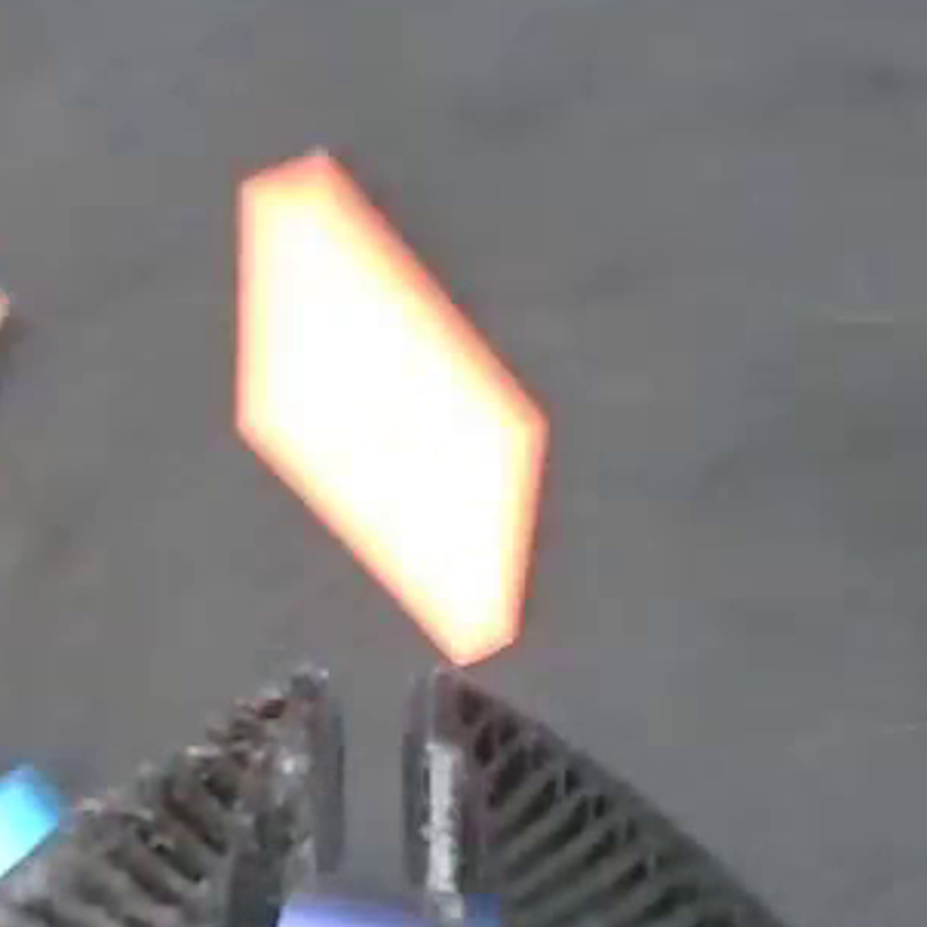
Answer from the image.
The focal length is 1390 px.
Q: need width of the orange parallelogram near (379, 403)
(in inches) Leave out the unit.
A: 1.4
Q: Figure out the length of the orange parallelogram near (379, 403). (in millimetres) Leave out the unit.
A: 65
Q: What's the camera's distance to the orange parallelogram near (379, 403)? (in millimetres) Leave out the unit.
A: 195
